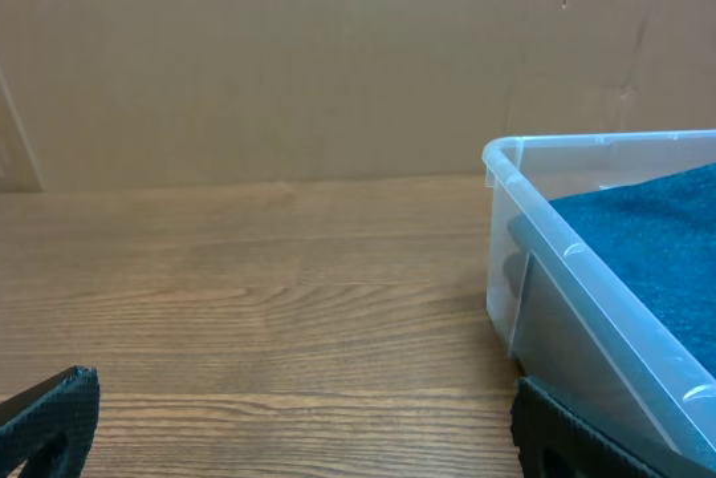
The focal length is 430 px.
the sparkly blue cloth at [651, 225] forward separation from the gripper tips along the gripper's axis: 6.1 inches
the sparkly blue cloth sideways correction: 8.0 inches right
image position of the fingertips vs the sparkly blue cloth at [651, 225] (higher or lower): lower
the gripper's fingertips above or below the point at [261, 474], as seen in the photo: above
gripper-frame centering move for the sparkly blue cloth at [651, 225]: 8.0 inches right and 1.1 inches down
